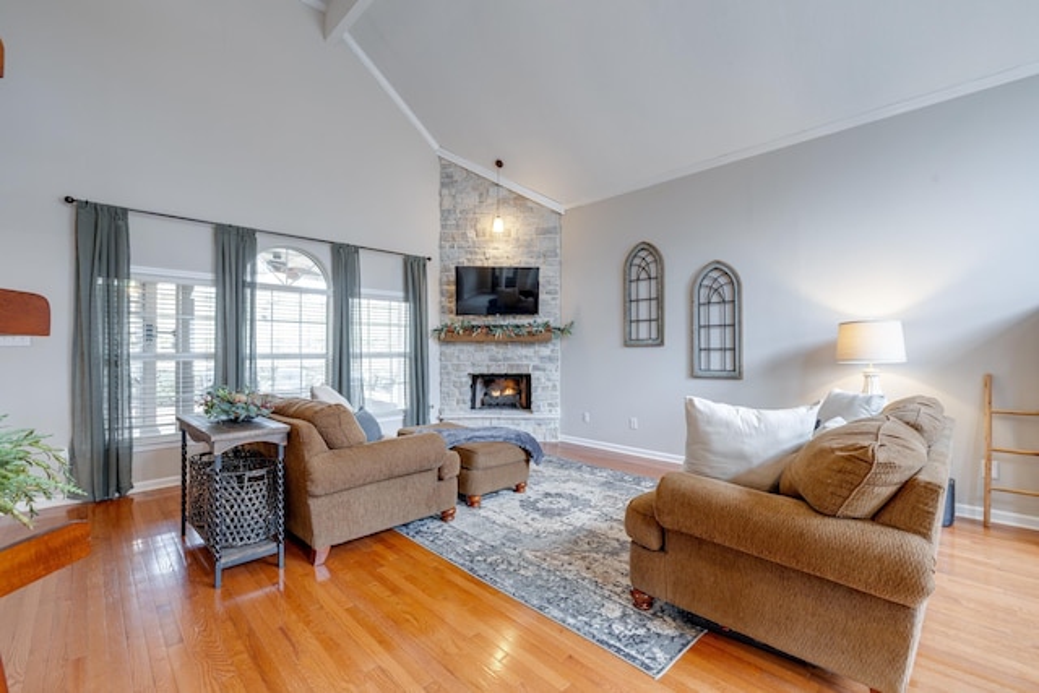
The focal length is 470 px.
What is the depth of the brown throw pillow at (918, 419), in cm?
230.1
